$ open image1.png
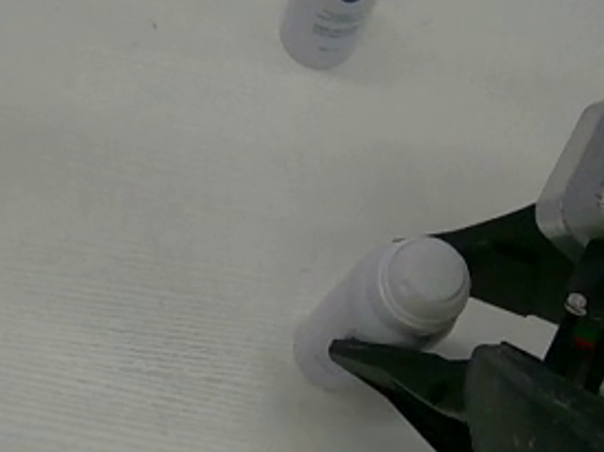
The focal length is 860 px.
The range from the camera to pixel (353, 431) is 16.7 inches.
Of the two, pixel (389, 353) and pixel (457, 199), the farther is pixel (457, 199).
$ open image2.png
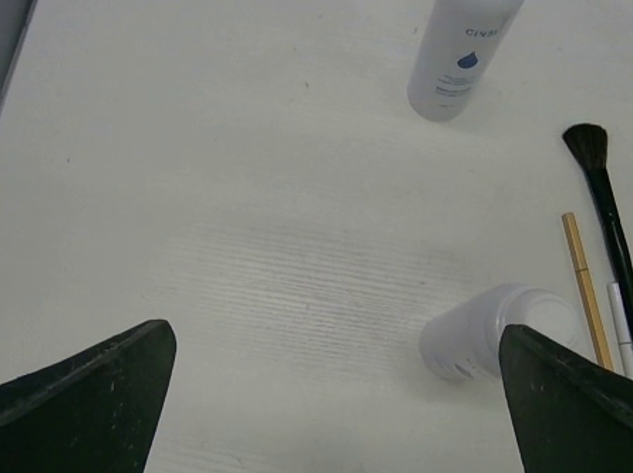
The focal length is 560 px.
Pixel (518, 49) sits 15.7 inches from the camera.
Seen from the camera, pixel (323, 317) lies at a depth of 13.6 inches.
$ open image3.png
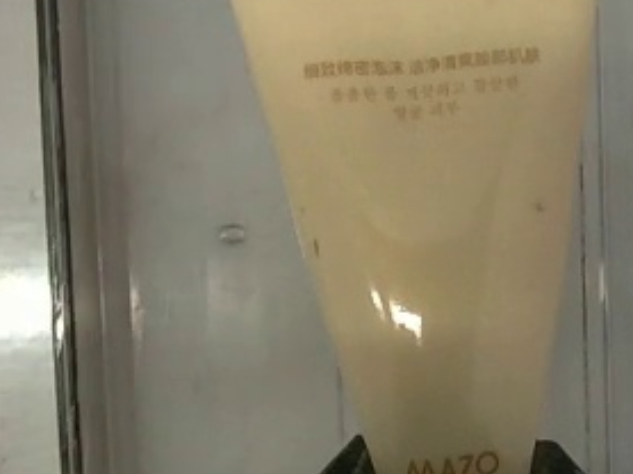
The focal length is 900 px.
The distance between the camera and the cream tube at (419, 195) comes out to 4.2 inches.
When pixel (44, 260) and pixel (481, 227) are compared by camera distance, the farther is pixel (44, 260).
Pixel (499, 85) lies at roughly 4.2 inches from the camera.
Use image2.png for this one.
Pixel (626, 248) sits 13.8 inches from the camera.
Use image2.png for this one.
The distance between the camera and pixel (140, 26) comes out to 15.8 inches.
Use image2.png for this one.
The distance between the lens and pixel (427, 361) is 12.9 inches.
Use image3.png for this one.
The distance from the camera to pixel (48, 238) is 10.5 inches.
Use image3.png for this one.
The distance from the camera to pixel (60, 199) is 10.5 inches.
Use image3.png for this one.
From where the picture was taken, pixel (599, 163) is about 11.2 inches away.
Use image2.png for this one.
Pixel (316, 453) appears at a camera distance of 12.7 inches.
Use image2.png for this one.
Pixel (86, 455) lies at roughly 4.0 inches from the camera.
